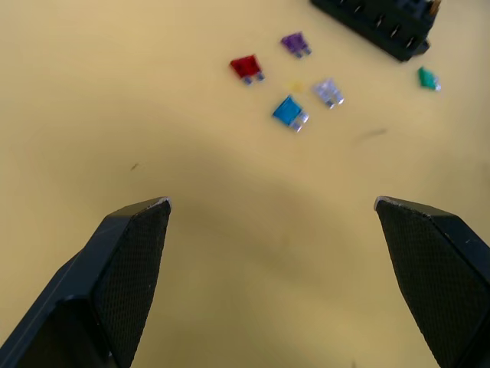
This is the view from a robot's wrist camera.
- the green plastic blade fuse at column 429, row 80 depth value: 9.0 in
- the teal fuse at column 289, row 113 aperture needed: 0.7 in
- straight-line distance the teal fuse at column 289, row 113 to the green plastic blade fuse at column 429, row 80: 5.1 in
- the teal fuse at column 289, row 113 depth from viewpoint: 7.2 in
